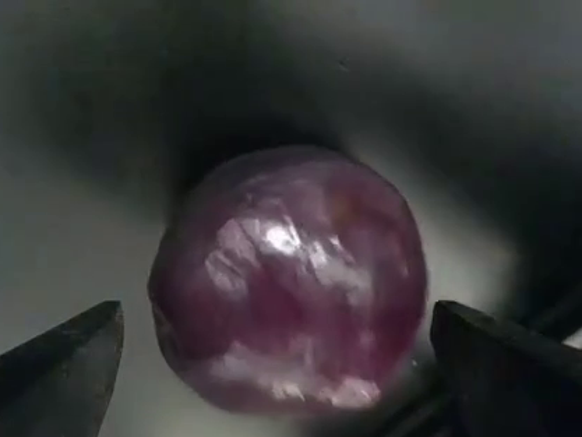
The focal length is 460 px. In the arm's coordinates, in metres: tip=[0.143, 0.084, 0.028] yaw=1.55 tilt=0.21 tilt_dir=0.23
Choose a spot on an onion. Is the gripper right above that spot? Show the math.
Onion: pixel (286, 278)
Going straight down, the gripper lands at: (289, 325)
Offset right in the image ≈ -0.002 m
Offset up in the image ≈ 0.021 m
Image right, in the arm's axes = (cos(yaw), sin(yaw)) = (cos(1.55), sin(1.55)) = (0.021, 1.000)
Image up, in the arm's axes = (-sin(yaw), cos(yaw)) = (-1.000, 0.021)
Move = offset right · image right + offset up · image up = -0.002 · (0.021, 1.000) + 0.021 · (-1.000, 0.021) = (-0.021, -0.002) m
Target = tip + move = (0.143, 0.084) + (-0.021, -0.002) = (0.122, 0.082) m
Length of the move = √((-0.021)² + (-0.002)²) = 0.021 m
Lined up (within 0.02 m)? 0.021 ≥ 0.02, so no
